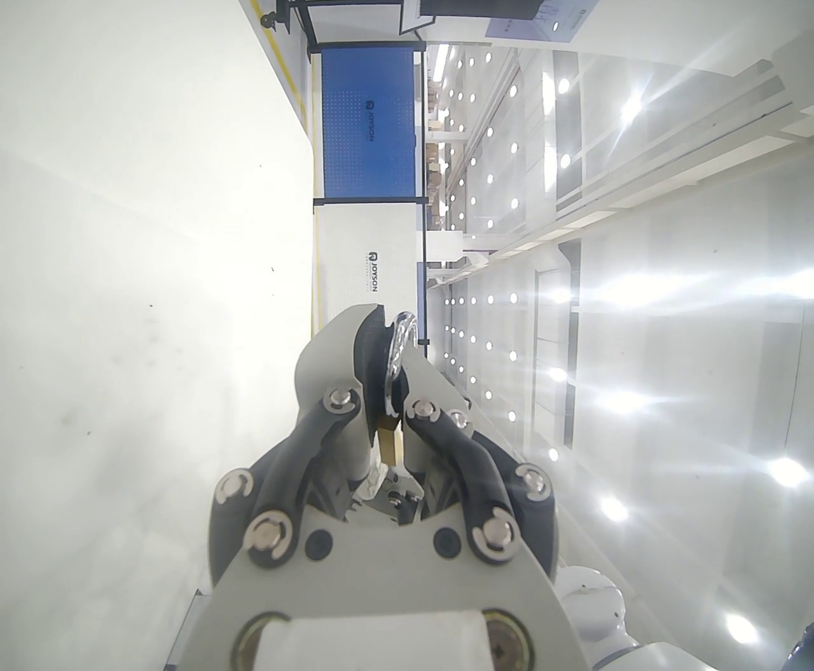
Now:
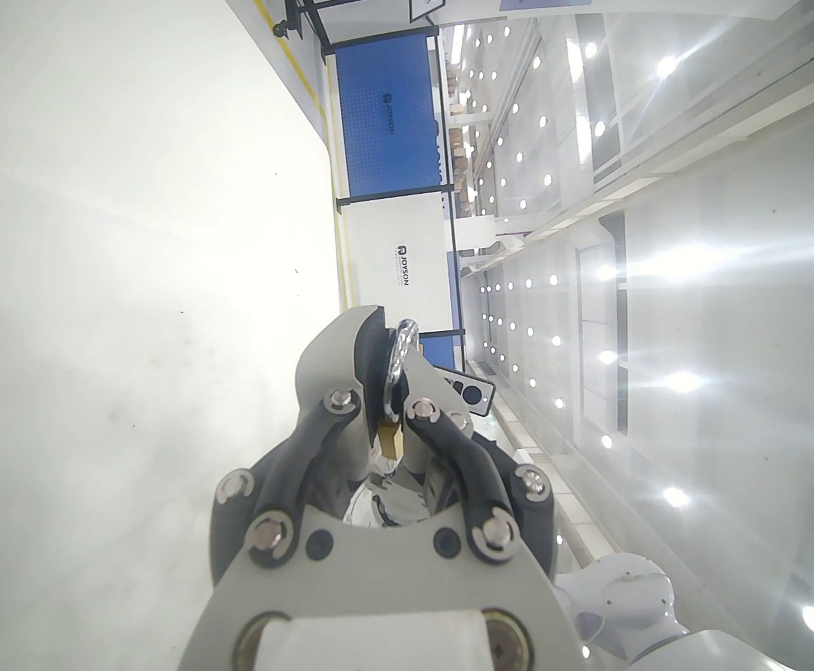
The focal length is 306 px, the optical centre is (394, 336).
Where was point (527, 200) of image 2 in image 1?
[494, 220]
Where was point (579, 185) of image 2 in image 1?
[543, 212]
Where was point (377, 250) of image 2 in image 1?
[347, 254]
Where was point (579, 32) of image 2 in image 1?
[554, 67]
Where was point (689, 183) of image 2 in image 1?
[641, 219]
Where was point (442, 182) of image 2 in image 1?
[417, 193]
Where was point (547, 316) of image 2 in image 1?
[505, 332]
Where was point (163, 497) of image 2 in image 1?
[116, 511]
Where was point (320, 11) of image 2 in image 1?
[310, 9]
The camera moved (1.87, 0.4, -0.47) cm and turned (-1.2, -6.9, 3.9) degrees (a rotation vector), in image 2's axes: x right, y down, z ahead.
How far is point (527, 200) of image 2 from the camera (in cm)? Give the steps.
In image 1: (494, 220)
Lens distortion: small
Corrected for the turn = (494, 220) rotated by (1.2, 6.9, -3.9) degrees = (529, 199)
Disparity in x = 529 - 527 = 2 px, too small to triangulate
Depth ≈ 574.9 cm
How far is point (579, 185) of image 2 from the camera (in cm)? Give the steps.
In image 1: (543, 212)
Lens distortion: small
Corrected for the turn = (543, 212) rotated by (1.2, 6.9, -3.9) degrees = (583, 184)
Disparity in x = 583 - 579 = 4 px, too small to triangulate
Depth ≈ 447.3 cm
